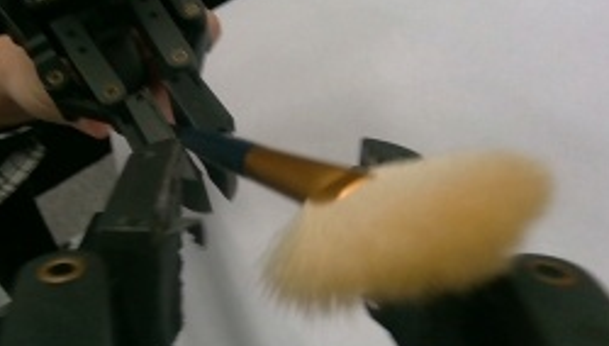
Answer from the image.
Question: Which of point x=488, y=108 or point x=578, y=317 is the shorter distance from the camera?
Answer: Point x=578, y=317

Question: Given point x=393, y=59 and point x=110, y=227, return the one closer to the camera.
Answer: Point x=110, y=227

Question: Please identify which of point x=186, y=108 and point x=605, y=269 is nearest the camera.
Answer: Point x=186, y=108

